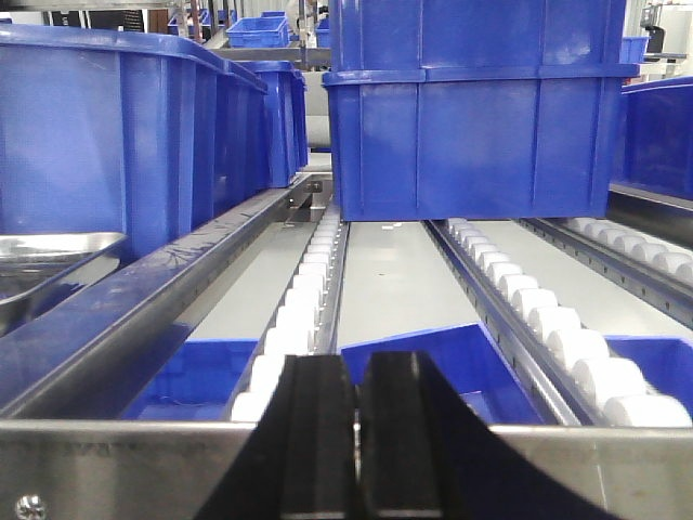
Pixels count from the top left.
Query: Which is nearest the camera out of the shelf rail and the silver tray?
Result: shelf rail
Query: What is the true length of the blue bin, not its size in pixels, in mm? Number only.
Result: 333
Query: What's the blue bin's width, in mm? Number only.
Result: 172
